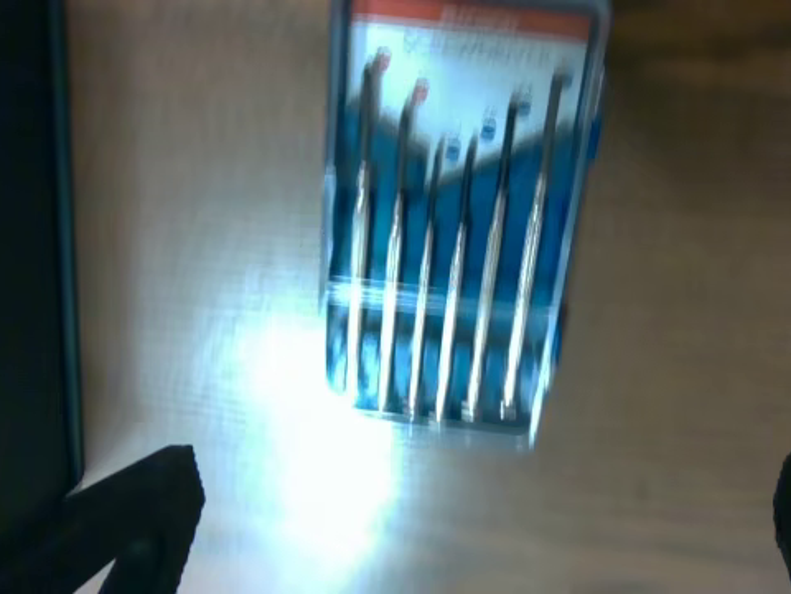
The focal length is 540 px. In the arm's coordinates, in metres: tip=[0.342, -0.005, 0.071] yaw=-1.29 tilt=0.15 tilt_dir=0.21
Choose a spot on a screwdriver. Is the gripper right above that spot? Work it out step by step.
Screwdriver: pixel (524, 294)
Where the gripper would land: (450, 339)
Gap right in the image: about 0.023 m
Gap up in the image: about 0.014 m
Image right, in the arm's axes = (cos(yaw), sin(yaw)) = (cos(-1.29), sin(-1.29)) = (0.277, -0.961)
Image up, in the arm's axes = (-sin(yaw), cos(yaw)) = (0.961, 0.277)
Move = gap right * image right + gap up * image up = 0.023 * (0.277, -0.961) + 0.014 * (0.961, 0.277) = (0.020, -0.018) m
New position = tip + move = (0.342, -0.005) + (0.020, -0.018) = (0.362, -0.023) m
Distance to move = sqrt(0.020^2 + (-0.018)^2) = 0.027 m
Lined up (within 0.02 m)? 0.027 >= 0.02, so no
